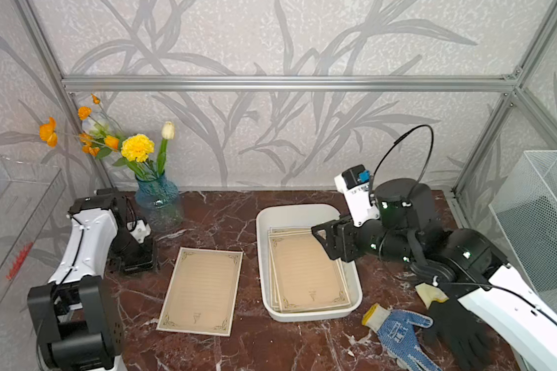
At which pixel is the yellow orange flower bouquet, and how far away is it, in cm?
(99, 135), 102.0 cm
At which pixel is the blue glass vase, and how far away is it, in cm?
(159, 201), 104.5 cm
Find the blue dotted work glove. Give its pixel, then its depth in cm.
(396, 330), 91.6 cm
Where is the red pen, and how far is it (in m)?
(17, 263), 0.667 m
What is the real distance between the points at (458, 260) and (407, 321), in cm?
54.0
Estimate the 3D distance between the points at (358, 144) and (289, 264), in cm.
43.9
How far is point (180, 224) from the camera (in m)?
1.144
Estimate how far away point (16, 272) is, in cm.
65.6
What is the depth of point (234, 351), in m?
0.889
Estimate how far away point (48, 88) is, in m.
0.934
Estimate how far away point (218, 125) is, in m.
1.083
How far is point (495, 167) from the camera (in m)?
1.095
